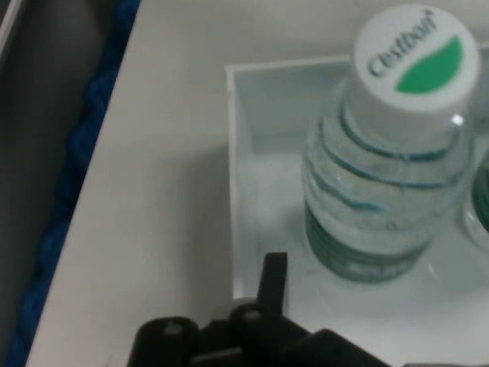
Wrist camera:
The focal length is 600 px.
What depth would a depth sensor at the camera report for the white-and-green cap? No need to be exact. roughly 19 cm
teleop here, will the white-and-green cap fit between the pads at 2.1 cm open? no
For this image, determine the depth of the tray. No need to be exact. roughly 32 cm
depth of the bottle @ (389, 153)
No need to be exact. roughly 21 cm
